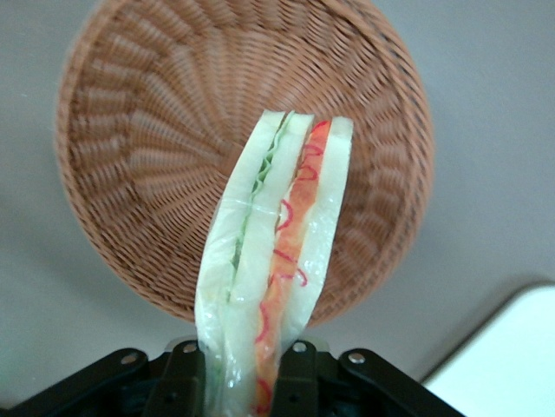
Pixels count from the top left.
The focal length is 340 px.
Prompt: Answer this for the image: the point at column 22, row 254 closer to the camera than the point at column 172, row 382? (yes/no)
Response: no

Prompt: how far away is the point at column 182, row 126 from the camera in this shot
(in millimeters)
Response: 293 millimeters

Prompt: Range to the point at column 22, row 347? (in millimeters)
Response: 421 millimeters

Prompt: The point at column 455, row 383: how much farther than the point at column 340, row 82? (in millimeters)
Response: 83 millimeters

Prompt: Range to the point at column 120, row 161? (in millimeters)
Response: 305 millimeters

